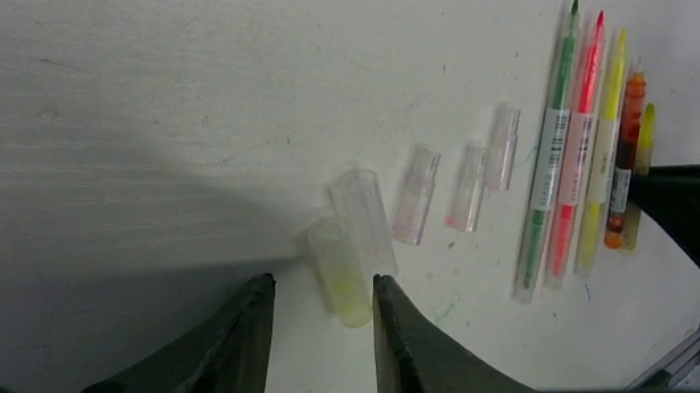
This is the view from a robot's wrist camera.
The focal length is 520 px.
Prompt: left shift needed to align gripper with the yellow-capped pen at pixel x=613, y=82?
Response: no

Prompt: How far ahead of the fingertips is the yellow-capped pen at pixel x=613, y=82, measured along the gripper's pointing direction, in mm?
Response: roughly 136 mm

